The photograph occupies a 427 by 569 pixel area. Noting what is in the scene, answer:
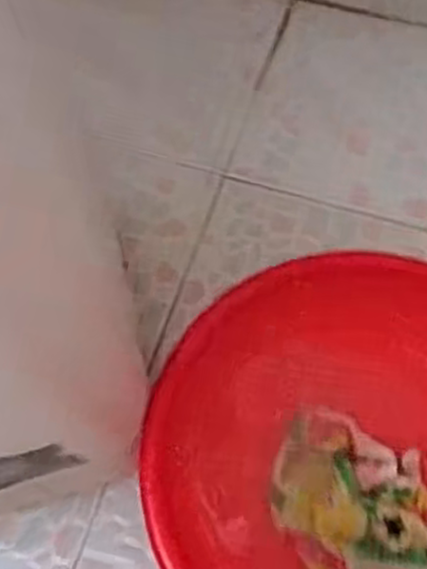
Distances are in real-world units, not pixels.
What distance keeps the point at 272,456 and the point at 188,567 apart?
15.0 centimetres

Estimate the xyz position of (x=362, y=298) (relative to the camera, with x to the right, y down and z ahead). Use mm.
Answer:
(147, 13, 745)

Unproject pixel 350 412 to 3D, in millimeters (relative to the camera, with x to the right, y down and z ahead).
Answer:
(136, 126, 759)

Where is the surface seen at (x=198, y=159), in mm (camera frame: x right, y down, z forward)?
(-18, -150, 898)

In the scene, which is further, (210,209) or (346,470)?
(210,209)

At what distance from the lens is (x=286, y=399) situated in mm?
749

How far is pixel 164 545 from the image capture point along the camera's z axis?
616mm

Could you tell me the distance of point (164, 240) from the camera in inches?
33.84

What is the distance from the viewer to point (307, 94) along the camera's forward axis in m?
0.944

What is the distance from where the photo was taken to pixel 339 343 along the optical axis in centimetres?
75.4

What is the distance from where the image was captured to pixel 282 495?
724 millimetres

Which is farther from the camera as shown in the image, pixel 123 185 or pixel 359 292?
pixel 123 185

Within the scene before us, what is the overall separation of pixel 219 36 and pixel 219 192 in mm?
215

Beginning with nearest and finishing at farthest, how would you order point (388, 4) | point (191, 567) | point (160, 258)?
point (191, 567) → point (160, 258) → point (388, 4)

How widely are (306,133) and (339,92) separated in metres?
0.075

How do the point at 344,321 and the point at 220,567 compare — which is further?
the point at 344,321

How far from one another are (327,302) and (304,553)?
0.768 ft

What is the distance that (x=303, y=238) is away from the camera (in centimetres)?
87.3

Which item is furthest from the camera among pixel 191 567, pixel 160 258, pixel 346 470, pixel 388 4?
pixel 388 4

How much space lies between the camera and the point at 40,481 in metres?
0.758

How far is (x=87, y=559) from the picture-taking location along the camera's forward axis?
0.734 metres

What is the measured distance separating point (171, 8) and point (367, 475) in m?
0.611

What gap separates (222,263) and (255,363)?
0.533 ft
